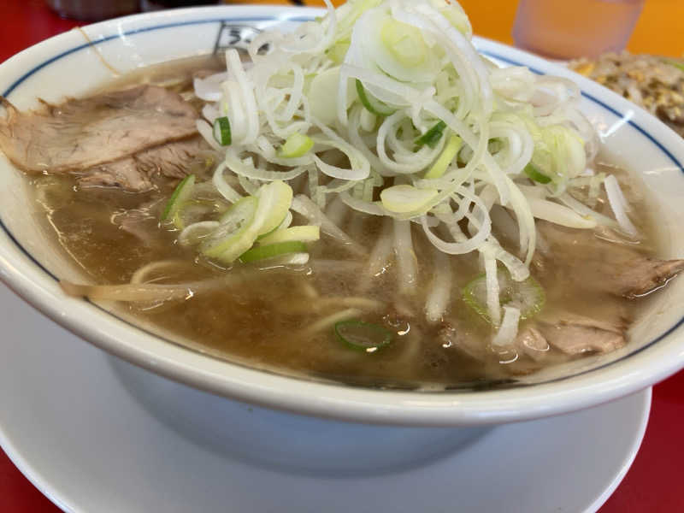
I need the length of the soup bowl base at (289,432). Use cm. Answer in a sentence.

It's 10.1 centimetres long.

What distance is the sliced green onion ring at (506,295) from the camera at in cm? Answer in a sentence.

The sliced green onion ring at (506,295) sits about 26.7 centimetres away.

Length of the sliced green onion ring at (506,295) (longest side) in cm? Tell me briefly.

Looks like 2.4 centimetres.

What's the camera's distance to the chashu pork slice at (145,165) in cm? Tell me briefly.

Somewhere near 29.6 centimetres.

